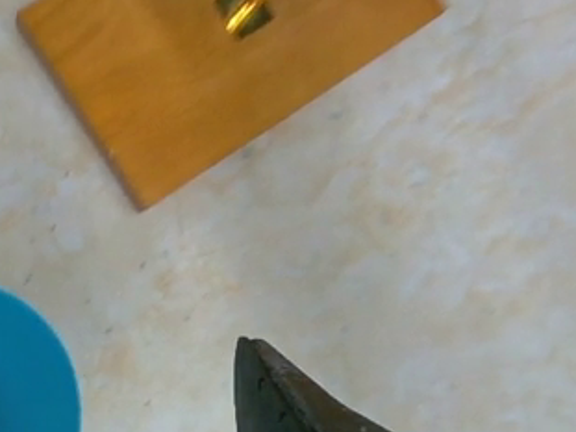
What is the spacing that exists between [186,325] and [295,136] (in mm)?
123

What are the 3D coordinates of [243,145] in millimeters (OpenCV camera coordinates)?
(-25, -37, 431)

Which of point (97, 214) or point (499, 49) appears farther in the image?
point (499, 49)

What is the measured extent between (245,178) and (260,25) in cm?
8.3

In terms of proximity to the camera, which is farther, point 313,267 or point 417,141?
point 417,141

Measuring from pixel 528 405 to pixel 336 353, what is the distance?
0.12 meters

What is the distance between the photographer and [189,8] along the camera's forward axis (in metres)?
0.43

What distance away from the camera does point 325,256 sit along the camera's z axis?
45.9 cm

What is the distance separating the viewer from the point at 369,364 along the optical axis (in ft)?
1.51

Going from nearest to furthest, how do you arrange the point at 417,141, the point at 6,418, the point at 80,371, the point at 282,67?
the point at 6,418
the point at 80,371
the point at 282,67
the point at 417,141

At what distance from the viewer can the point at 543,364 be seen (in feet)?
1.65

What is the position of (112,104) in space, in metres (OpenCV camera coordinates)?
(-0.090, -0.057, 0.405)

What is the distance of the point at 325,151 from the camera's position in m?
0.47

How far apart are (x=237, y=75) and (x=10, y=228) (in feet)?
0.48

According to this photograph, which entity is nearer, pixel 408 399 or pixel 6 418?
pixel 6 418

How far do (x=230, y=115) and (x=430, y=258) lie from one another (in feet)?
0.47

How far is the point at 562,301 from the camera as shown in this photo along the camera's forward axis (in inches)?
20.23

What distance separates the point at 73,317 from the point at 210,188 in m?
0.10

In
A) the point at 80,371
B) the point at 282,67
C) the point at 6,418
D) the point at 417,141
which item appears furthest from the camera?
the point at 417,141

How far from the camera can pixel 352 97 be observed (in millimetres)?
480

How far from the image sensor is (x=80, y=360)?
39.7 cm

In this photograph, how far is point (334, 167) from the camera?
469 millimetres

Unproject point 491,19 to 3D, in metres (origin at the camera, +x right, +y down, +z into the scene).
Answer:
(0.117, -0.117, 0.523)
